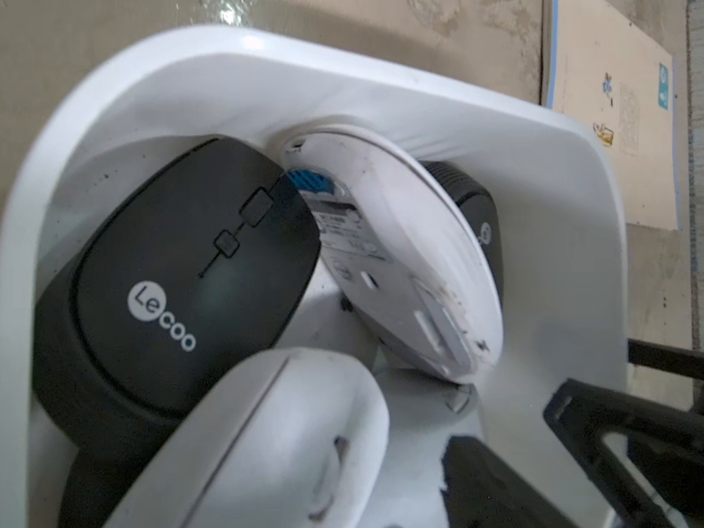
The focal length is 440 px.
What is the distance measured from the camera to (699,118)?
625mm

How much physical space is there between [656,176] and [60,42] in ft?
1.675

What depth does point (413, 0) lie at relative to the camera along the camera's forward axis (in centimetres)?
22.2

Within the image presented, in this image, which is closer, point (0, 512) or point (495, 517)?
point (0, 512)

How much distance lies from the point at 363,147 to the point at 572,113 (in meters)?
0.273

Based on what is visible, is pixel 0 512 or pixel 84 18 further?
pixel 84 18

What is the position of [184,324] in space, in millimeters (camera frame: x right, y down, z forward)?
(-43, 15, 108)

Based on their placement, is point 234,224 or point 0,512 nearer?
point 0,512

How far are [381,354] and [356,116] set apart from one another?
87 mm

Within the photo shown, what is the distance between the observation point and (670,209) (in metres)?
0.513

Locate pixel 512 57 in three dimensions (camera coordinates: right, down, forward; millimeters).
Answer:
(97, -122, 294)

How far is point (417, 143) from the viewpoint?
0.159 metres

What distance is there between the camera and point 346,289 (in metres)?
0.162

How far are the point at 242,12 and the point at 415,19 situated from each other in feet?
0.348

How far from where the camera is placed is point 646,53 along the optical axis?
1.477 feet

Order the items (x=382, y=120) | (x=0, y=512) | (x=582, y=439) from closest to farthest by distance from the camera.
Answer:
(x=0, y=512)
(x=382, y=120)
(x=582, y=439)

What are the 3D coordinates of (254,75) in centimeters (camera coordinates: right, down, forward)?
(-2.2, -4.0, 9.4)

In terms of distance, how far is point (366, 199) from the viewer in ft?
0.416

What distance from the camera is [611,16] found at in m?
0.387

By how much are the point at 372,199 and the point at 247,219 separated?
3.6 centimetres

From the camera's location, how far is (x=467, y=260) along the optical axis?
14.1cm

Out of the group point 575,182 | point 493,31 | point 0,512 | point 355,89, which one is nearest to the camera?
point 0,512

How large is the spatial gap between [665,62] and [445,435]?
1.598 feet
